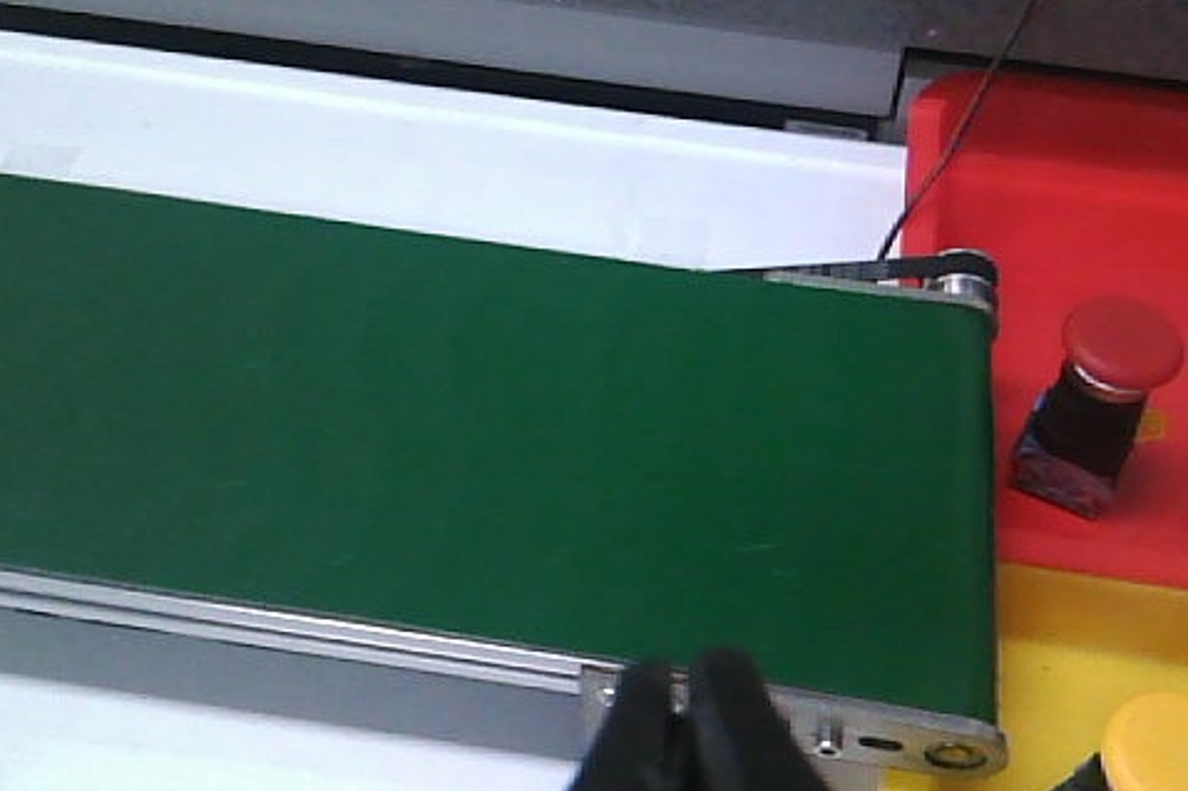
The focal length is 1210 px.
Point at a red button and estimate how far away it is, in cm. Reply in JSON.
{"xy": [1122, 342], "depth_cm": 38.6}
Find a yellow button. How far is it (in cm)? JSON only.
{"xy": [1176, 759], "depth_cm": 30.1}
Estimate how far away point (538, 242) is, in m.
0.520
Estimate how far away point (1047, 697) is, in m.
0.393
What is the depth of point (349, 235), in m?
0.419
